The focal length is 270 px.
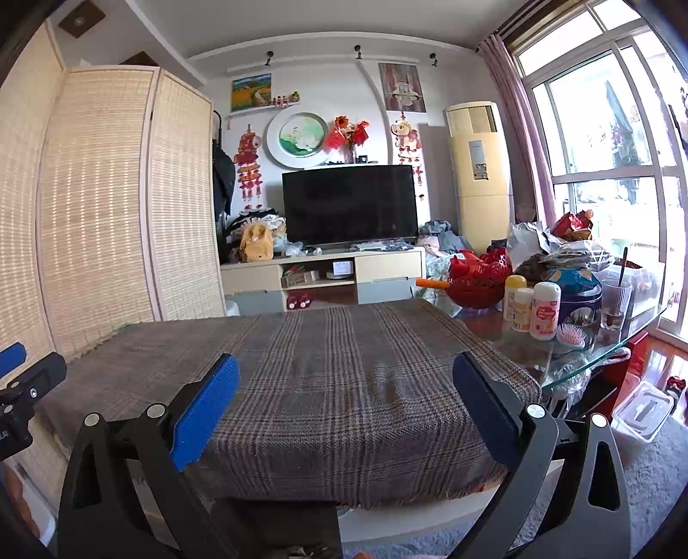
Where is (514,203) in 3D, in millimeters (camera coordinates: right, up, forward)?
(1384, 648, 1754)

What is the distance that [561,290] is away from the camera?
0.399 metres

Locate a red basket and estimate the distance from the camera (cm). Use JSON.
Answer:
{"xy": [477, 280], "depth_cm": 58.3}

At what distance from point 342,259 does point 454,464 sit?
1574mm

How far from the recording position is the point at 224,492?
10.25 inches

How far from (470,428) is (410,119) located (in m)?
2.514

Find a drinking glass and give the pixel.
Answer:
[614,303]

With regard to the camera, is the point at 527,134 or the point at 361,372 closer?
the point at 361,372

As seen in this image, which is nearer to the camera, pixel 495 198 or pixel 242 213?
pixel 495 198

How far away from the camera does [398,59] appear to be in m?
1.865

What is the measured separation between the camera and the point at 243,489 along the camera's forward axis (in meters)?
0.258

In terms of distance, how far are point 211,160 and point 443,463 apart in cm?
152.2

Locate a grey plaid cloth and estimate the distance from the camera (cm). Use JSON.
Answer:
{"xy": [334, 366], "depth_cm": 41.9}

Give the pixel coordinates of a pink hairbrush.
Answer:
(571, 334)

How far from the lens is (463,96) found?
6.538 ft

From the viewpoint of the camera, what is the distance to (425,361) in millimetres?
400

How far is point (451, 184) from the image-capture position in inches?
85.85

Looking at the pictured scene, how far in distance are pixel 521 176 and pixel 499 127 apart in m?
0.435

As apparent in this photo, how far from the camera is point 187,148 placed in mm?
971

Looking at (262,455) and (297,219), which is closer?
(262,455)

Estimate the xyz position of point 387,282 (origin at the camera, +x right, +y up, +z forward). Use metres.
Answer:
(0.290, 0.003, 1.760)
